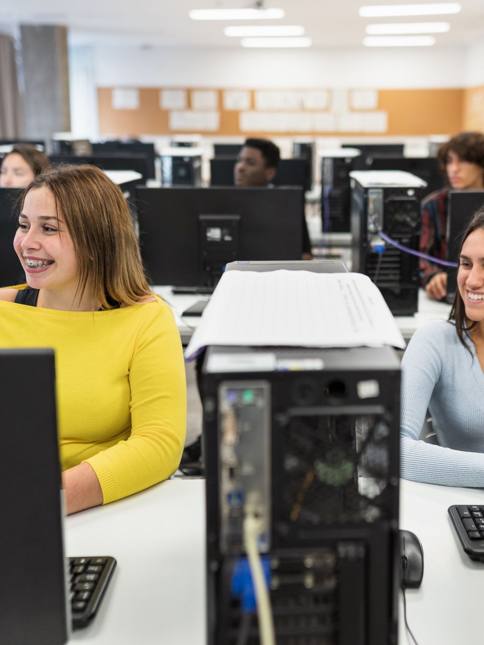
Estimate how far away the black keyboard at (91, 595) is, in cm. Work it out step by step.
Endpoints: (84, 556), (86, 627)
Actual size ~ 9.5 cm
Apparent size = sqrt((86 - 84)**2 + (627 - 556)**2) = 71 px
Focal length ~ 750 px
Distance from the camera = focal length * actual size / apparent size = 750 * 9.5 / 71 = 100.4 cm
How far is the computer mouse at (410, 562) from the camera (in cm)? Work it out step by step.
Endpoints: (410, 531), (413, 588)
Actual size ~ 7.8 cm
Apparent size = sqrt((413 - 410)**2 + (588 - 531)**2) = 57 px
Distance from the camera = focal length * actual size / apparent size = 750 * 7.8 / 57 = 102.6 cm
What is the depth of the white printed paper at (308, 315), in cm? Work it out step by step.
Endpoints: (185, 351), (403, 338)
Actual size ~ 22.5 cm
Apparent size = sqrt((403 - 185)**2 + (351 - 338)**2) = 218 px
Distance from the camera = focal length * actual size / apparent size = 750 * 22.5 / 218 = 77.4 cm
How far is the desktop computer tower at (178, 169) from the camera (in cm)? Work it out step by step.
Endpoints: (160, 166), (201, 166)
Actual size ~ 26.6 cm
Apparent size = 201 - 160 = 41 px
Distance from the camera = focal length * actual size / apparent size = 750 * 26.6 / 41 = 486.6 cm
